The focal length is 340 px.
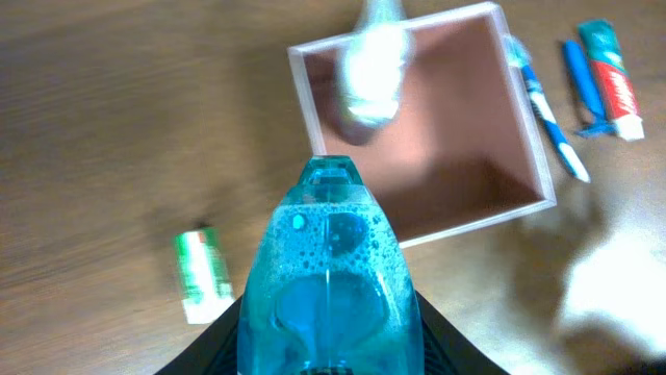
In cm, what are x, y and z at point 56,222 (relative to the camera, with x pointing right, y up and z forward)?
(-31.3, -3.8, 37.4)

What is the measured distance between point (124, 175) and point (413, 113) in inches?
13.38

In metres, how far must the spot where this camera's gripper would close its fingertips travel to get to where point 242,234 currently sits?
0.305

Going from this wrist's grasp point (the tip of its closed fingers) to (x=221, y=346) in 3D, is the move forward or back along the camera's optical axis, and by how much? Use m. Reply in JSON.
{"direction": "back", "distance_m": 0.032}

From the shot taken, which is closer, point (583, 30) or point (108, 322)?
point (108, 322)

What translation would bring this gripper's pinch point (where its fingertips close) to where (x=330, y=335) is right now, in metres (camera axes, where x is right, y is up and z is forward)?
(0.000, 0.006, -0.031)

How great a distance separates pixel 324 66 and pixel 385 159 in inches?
4.96

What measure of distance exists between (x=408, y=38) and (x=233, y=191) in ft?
0.808

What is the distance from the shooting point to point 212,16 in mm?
396

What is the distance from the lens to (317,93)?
1.291 ft

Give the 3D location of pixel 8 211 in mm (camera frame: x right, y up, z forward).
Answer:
(-365, -27, 373)

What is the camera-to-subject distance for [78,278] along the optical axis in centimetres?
37.1

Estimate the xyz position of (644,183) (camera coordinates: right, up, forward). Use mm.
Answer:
(372, 5, 403)

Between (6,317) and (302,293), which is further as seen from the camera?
(6,317)

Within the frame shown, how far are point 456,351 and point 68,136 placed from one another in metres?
0.466

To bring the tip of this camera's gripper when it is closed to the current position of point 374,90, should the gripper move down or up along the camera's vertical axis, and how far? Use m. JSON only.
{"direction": "up", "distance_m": 0.113}

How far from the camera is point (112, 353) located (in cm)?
36.8

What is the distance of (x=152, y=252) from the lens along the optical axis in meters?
0.376

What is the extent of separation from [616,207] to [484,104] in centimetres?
20.8

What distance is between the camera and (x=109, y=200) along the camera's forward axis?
1.239 feet

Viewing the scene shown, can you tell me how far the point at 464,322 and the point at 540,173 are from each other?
0.187 m

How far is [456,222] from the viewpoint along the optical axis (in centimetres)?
33.0

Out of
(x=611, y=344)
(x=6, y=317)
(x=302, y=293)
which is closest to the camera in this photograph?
(x=302, y=293)

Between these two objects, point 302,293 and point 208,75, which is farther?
point 208,75

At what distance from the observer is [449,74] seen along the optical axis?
0.400m

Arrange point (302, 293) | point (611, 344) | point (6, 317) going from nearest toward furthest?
point (302, 293) < point (6, 317) < point (611, 344)

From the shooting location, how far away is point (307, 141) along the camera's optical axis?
39.1 cm
